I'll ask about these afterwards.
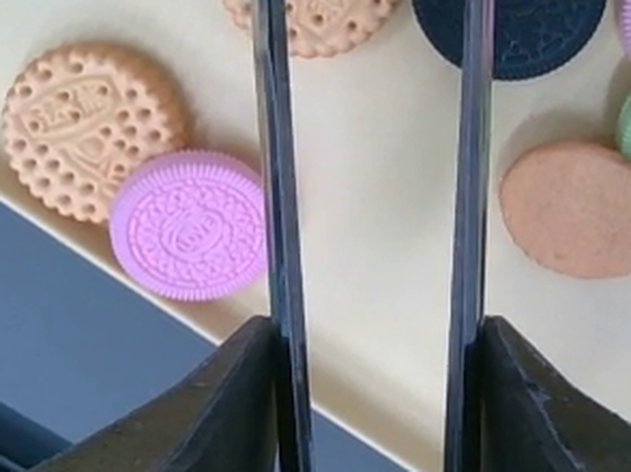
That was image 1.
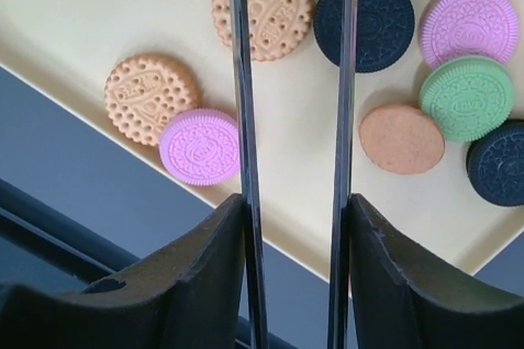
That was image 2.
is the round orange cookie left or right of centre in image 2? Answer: left
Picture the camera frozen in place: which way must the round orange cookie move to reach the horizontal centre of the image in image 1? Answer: right
